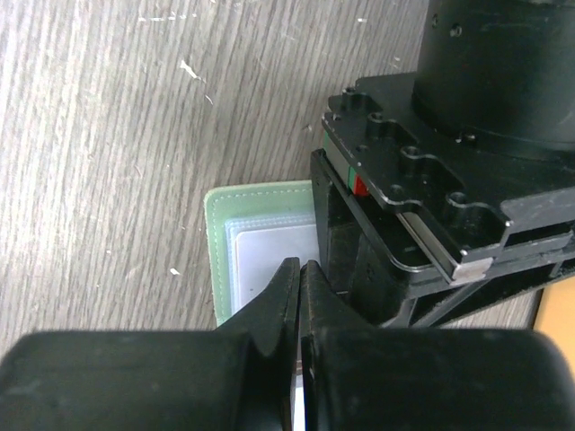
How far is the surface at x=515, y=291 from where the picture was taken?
Roughly 122 millimetres.

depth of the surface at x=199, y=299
I'd say 166 millimetres.

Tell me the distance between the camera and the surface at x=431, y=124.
Around 103 millimetres.

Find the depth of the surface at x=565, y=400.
Depth: 29 millimetres.

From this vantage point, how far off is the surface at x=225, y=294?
I'd estimate 165 millimetres.

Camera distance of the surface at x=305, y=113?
Maybe 160 millimetres.

